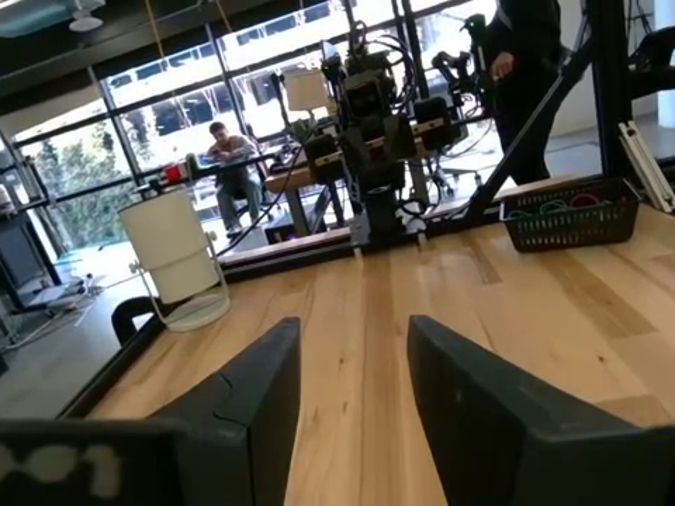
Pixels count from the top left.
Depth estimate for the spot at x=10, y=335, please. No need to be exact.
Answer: I'd estimate 135 inches.
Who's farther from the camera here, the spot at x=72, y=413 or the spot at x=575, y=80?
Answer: It's the spot at x=575, y=80.
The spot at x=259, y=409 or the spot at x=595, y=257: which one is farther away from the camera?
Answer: The spot at x=595, y=257 is the farther one.
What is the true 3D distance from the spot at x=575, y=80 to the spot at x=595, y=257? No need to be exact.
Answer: They're about 11 inches apart.
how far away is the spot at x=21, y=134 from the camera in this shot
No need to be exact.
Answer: 163 inches or so.
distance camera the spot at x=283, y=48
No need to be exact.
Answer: 148 inches, roughly.
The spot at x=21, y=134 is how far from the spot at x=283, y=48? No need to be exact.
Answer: Best guess: 103 inches.
